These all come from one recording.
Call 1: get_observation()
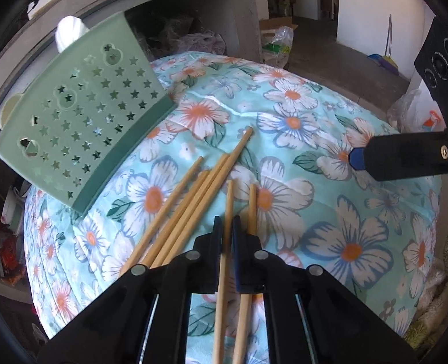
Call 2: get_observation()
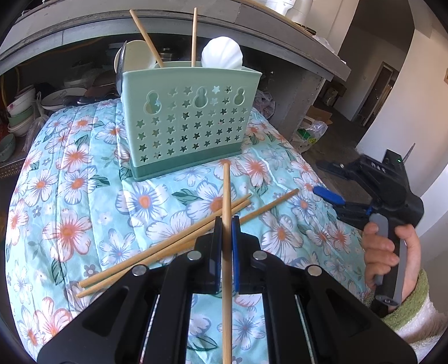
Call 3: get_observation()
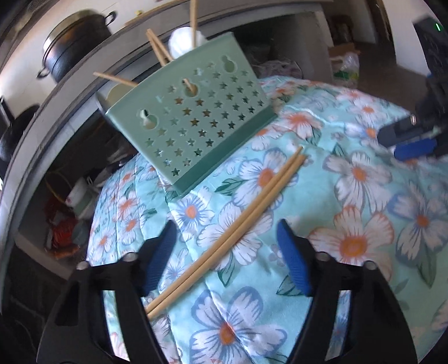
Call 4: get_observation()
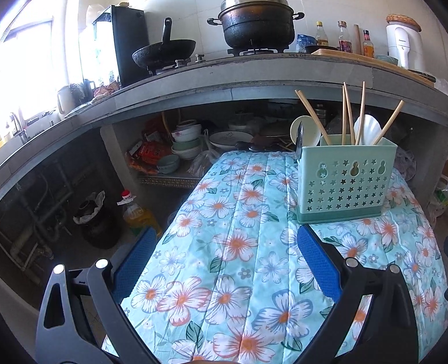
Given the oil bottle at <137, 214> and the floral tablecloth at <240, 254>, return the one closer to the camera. floral tablecloth
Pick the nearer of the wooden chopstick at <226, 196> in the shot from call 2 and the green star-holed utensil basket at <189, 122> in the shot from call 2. wooden chopstick
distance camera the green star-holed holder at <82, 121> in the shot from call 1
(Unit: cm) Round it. 12
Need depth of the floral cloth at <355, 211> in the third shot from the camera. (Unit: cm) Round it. 10
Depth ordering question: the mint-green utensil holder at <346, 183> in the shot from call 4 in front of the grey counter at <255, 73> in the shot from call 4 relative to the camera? Yes
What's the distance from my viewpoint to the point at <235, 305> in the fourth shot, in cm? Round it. 17
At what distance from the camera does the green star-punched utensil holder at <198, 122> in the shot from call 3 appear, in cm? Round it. 19
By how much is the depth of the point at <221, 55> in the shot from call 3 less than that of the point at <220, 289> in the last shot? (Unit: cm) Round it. 3
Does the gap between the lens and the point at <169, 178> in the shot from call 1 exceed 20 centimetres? No
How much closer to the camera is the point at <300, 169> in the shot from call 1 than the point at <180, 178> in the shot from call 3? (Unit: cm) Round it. 8
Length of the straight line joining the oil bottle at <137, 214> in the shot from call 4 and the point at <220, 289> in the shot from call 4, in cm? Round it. 70
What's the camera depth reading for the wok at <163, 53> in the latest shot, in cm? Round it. 51
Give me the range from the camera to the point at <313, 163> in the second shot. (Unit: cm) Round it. 132
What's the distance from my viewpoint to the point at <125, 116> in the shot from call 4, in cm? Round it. 56
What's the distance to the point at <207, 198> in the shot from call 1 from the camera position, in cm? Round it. 12
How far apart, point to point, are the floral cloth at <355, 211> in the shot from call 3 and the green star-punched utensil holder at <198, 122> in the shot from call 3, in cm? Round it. 18
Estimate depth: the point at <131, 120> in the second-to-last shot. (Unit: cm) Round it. 15
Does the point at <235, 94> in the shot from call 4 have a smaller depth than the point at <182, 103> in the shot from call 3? No
